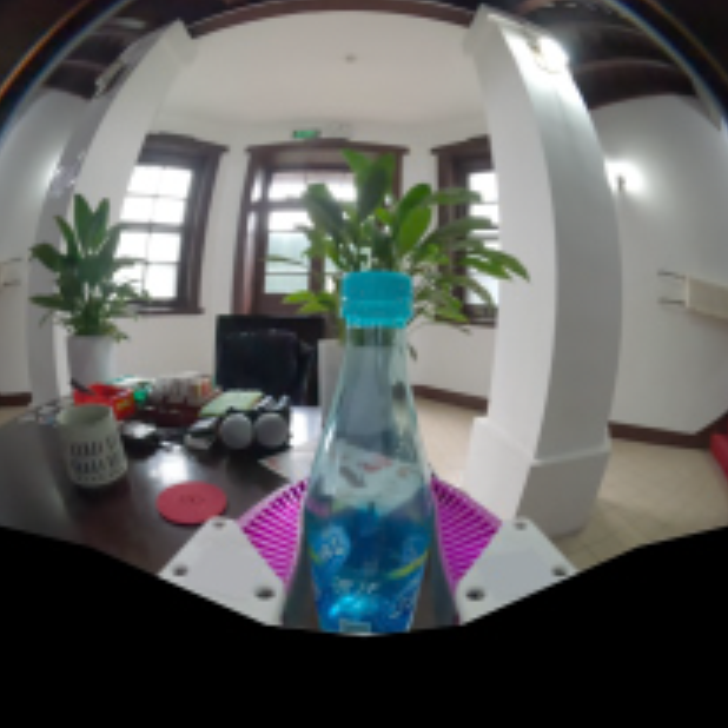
Distance, the surface at (192, 348) to the red coaster seen at (192, 507)?
Answer:
Approx. 3.54 meters
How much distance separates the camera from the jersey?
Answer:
Not in this picture
